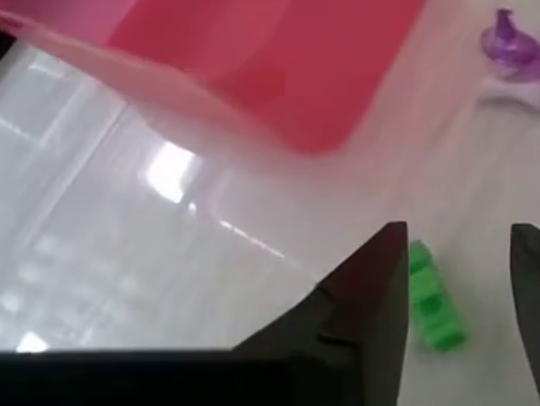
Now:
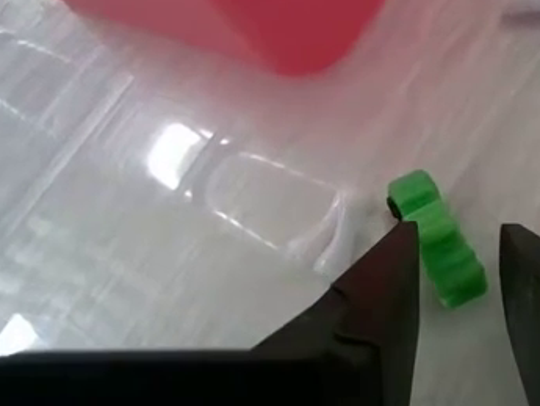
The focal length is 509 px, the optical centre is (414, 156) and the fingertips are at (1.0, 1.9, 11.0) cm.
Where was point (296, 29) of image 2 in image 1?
[310, 123]
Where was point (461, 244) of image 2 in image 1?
[447, 303]
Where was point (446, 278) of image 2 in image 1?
[433, 333]
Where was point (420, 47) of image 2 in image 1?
[412, 126]
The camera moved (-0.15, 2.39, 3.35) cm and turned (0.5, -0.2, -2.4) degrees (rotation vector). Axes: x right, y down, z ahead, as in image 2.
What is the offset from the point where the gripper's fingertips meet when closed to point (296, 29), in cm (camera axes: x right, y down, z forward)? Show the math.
In image 1: (310, 123)
Lens distortion: small
Without the rotation = (310, 123) rotated by (-0.5, 0.2, 2.4) degrees = (313, 123)
Shift in y = 123 − 29 = 94 px
Pixels from centre = 123 − 156 = -33 px
Depth = (focal length × move down − pixels from centre × move ahead) / shift = (509 × 2.39 − (-33) × 3.35) / 94 = (1216.51 − (-110.55)) / 94 = 1327.06 / 94 = 14.1 cm
Right of the camera = (x − centre x) × depth / focal length = (296 − 414) × 14.1 / 509 = -3.3 cm
Down from the camera = (y − centre y) × depth / focal length = (29 − 156) × 14.1 / 509 = -3.5 cm
Offset = (right, down, depth) − fingertips = (-3.3, -3.5, 14.1) − (1.0, 1.9, 11.0) = (-4.3, -5.4, 3.1) cm
Is that point where the fingertips would close? no
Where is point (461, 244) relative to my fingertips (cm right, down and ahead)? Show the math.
In image 1: (447, 303)
Lens distortion: small
Without the rotation = (447, 303) rotated by (-0.5, 0.2, 2.4) degrees = (443, 309)
Shift in y = 309 − 244 = 65 px
Pixels from centre = 309 − 156 = 153 px
Depth = (focal length × move down − pixels from centre × move ahead) / shift = (509 × 2.39 − 153 × 3.35) / 65 = (1216.51 − 512.55) / 65 = 703.96 / 65 = 10.8 cm
Right of the camera = (x − centre x) × depth / focal length = (461 − 414) × 10.8 / 509 = 1.0 cm
Down from the camera = (y − centre y) × depth / focal length = (244 − 156) × 10.8 / 509 = 1.9 cm
Offset = (right, down, depth) − fingertips = (1.0, 1.9, 10.8) − (1.0, 1.9, 11.0) = (0.0, 0.0, -0.2) cm
Is that point where the fingertips would close? yes
